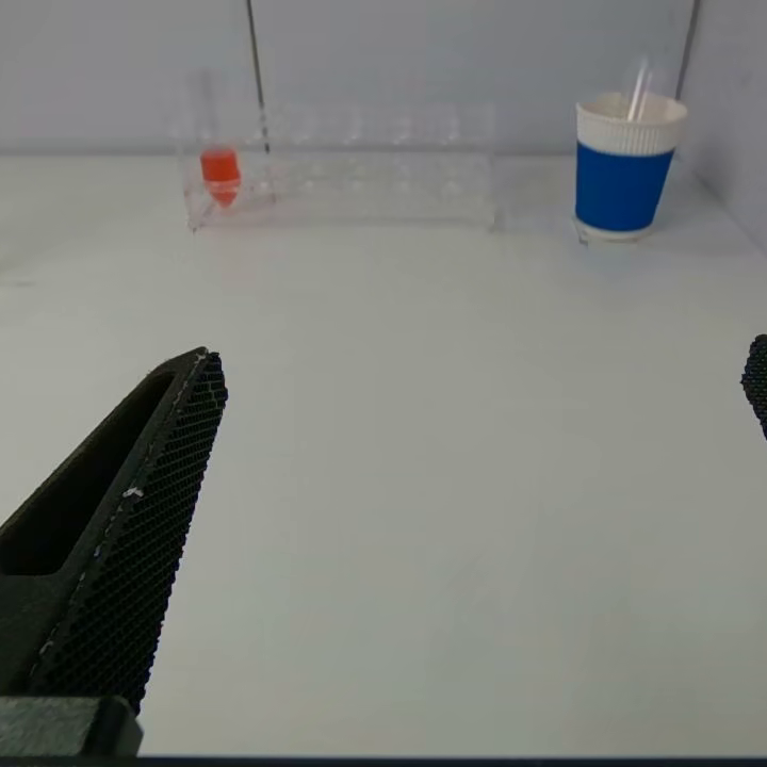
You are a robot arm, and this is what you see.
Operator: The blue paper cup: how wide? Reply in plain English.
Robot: 0.063 m, roughly.
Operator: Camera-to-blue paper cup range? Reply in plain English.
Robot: It's 0.469 m away.
